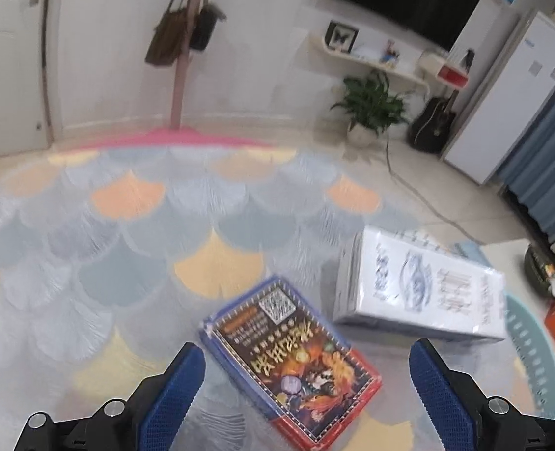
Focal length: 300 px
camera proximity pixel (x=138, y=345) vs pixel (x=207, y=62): pixel (x=138, y=345)
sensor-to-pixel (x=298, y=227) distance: 0.23 m
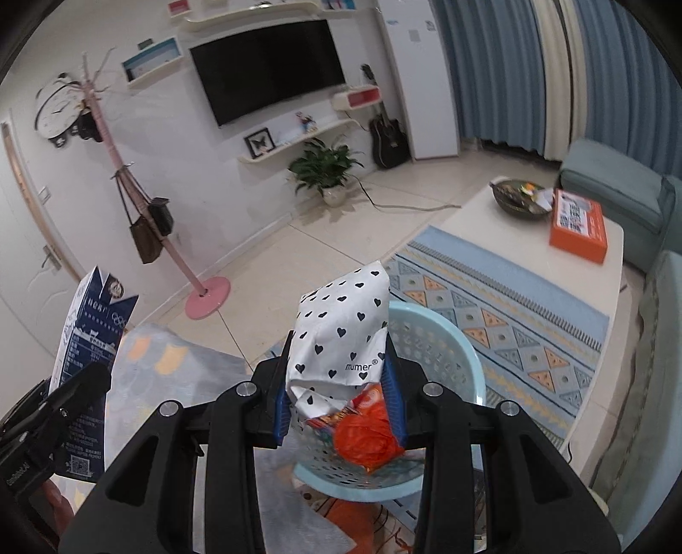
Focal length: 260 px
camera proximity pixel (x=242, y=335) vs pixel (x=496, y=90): pixel (x=242, y=335)
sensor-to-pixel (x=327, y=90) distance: 1.69 m
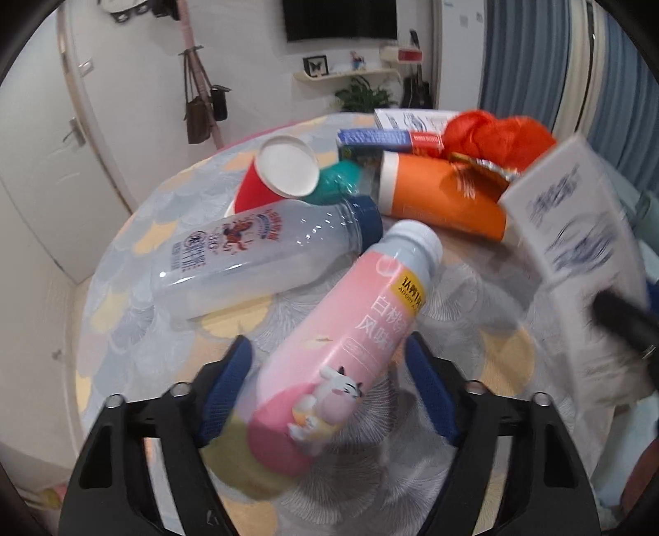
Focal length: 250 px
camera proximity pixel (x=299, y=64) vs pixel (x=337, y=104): pixel (x=299, y=64)
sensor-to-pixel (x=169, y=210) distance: 0.25 m
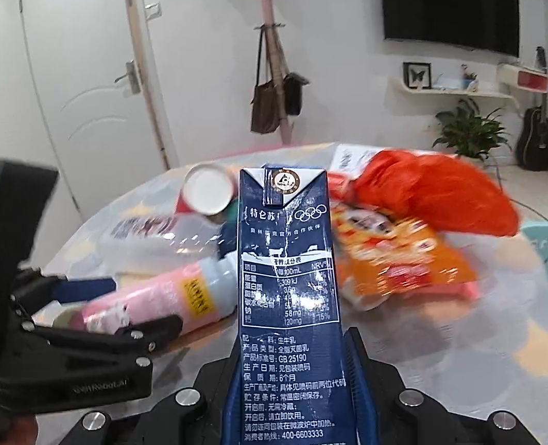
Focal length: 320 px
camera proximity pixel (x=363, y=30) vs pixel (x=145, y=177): pixel (x=363, y=30)
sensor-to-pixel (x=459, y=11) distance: 1.38 m
